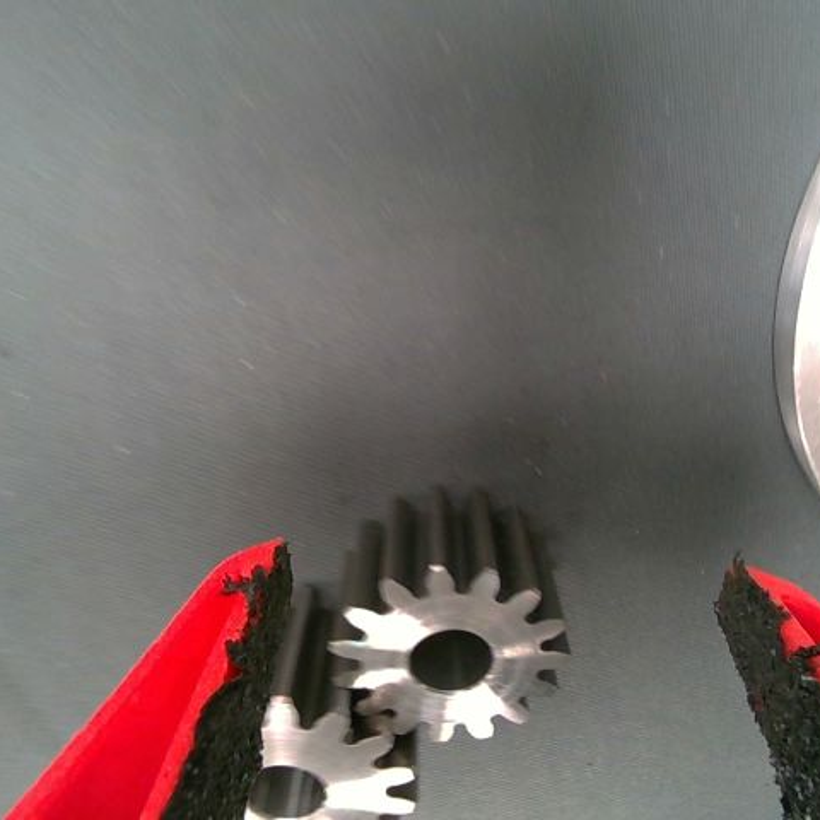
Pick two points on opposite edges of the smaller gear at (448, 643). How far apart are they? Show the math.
True size ≈ 4.0 cm
Edges: (429, 513), (460, 724)
Size in the image = sqrt((460 - 429)^2 + (724 - 513)^2) = 213 px
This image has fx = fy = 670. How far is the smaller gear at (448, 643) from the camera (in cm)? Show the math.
Distance from the camera = focal length * true size / size in the image = 670 * 4.0 / 213 = 12.6 cm
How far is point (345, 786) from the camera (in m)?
0.127
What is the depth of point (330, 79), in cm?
10.0
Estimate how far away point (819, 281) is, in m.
0.114
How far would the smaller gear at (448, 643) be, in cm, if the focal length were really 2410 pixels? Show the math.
Distance from the camera = focal length * true size / size in the image = 2410 * 4.0 / 213 = 45.3 cm
